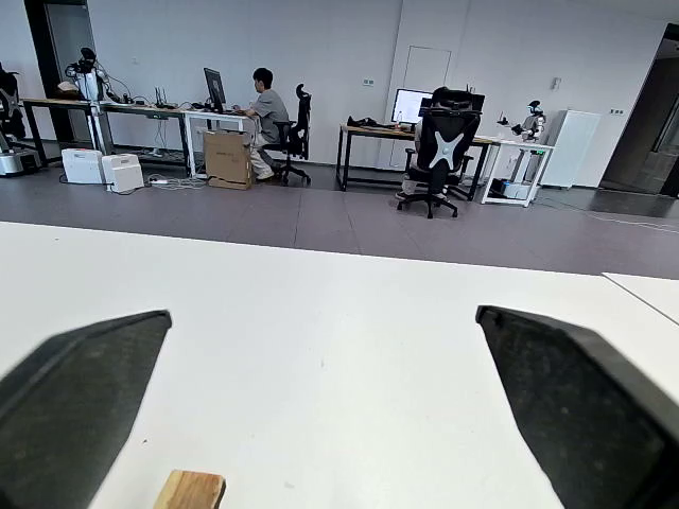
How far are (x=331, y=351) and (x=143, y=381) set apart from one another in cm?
15.3

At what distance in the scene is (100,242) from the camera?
340mm

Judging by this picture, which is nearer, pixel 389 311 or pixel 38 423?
pixel 38 423

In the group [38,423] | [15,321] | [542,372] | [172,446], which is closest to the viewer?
[38,423]

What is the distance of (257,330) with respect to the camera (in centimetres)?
24.1

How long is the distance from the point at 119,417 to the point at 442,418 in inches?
6.53

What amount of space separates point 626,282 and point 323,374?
0.407 metres

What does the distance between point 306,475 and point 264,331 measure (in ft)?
0.357

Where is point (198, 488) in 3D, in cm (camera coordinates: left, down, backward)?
(5.5, 8.4, -12.9)

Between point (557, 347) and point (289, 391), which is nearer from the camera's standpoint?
point (557, 347)

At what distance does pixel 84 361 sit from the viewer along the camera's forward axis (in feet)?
0.205

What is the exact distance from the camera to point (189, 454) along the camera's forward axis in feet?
0.516

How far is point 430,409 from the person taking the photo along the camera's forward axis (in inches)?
7.52

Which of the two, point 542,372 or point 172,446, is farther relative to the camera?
point 172,446

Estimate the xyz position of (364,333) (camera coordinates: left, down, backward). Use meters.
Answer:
(-0.021, 0.043, -0.249)

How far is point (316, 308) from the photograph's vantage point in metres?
0.272

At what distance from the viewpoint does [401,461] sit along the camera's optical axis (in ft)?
0.540

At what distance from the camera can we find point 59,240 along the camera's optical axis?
33.6cm

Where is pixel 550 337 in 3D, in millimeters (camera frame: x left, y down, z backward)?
(-44, 12, -67)

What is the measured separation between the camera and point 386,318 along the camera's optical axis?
268 mm

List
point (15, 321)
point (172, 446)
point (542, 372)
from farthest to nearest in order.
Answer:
point (15, 321) > point (172, 446) > point (542, 372)

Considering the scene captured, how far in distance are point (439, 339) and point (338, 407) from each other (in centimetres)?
10.1

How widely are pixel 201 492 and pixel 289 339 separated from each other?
116 millimetres
